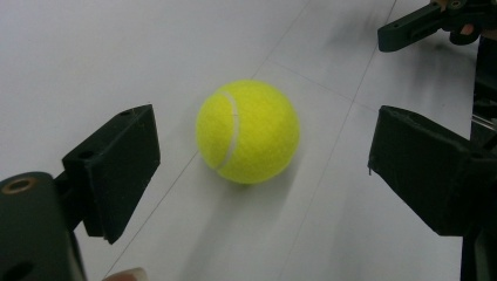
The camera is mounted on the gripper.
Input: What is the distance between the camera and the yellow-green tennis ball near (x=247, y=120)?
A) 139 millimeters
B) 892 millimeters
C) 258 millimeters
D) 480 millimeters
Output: A)
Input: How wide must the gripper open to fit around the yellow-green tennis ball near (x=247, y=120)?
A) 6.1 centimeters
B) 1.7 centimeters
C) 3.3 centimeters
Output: A)
